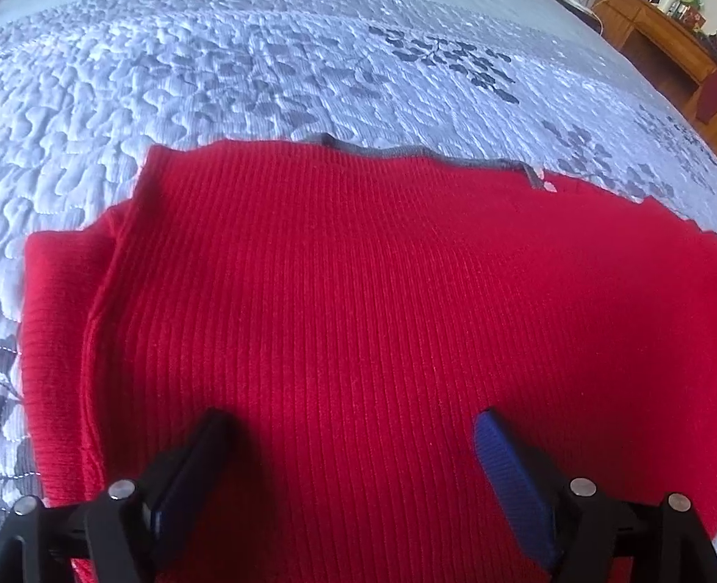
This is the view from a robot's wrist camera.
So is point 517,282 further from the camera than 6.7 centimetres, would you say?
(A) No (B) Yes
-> B
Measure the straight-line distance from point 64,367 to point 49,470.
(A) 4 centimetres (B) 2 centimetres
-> A
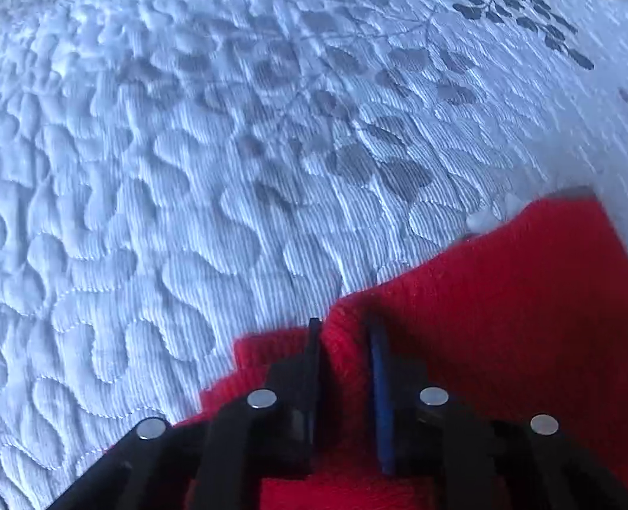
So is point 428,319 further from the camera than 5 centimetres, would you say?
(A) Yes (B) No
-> A
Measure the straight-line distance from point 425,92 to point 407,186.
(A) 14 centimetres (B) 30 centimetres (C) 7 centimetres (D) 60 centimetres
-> C
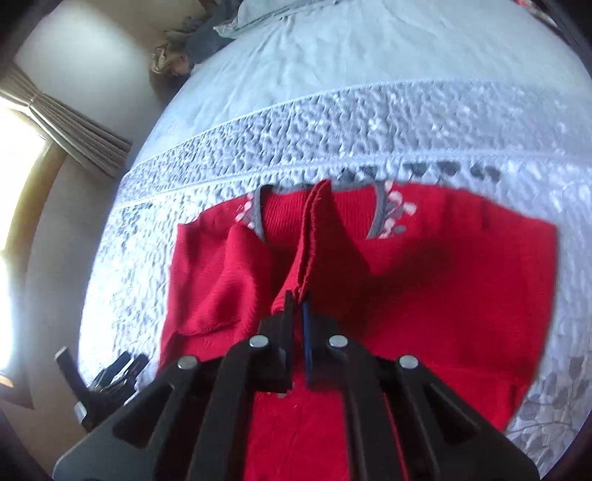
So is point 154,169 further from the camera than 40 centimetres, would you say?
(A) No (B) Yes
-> B
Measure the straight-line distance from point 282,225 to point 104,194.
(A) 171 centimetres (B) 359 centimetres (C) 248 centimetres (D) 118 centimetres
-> D
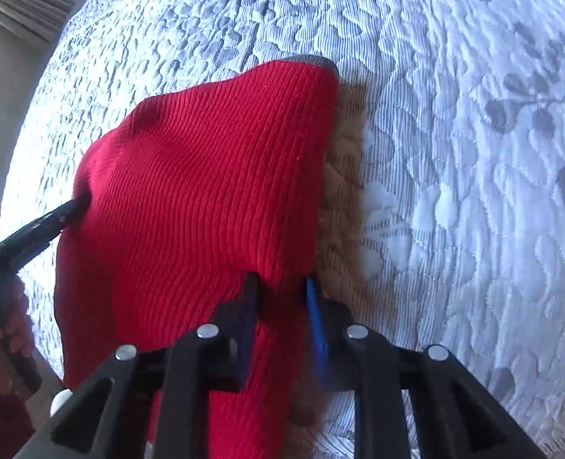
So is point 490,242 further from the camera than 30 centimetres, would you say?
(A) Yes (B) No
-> B
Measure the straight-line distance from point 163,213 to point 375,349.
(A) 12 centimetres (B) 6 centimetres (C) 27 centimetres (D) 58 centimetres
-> A
